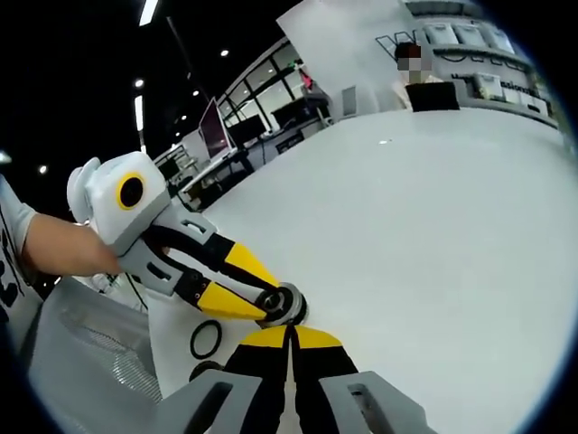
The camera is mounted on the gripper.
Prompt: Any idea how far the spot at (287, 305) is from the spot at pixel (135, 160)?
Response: 14.9 centimetres

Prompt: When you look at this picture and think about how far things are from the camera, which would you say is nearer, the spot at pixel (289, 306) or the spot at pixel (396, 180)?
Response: the spot at pixel (289, 306)

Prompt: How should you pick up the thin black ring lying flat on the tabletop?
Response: Pinch its rim gently with the fingertips.

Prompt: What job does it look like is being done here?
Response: Someone seems to be using hand-held grippers to handle small ring-shaped parts on a white table.

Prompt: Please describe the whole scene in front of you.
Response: A large white table fills much of the view, with a white and grey gripper with yellow fingertips holding a round part near your own yellow-tipped fingers. An arm reaches in from the left, and dark rings lie on the table nearby. In the background there are desks with monitors, ceiling lights, and a person sitting behind a dark screen at the far side.

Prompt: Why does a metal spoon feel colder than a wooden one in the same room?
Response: Metal conducts heat away from your hand faster than wood does.

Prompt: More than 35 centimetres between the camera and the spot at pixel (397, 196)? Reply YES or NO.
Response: NO

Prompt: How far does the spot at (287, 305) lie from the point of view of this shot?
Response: 13.0 centimetres

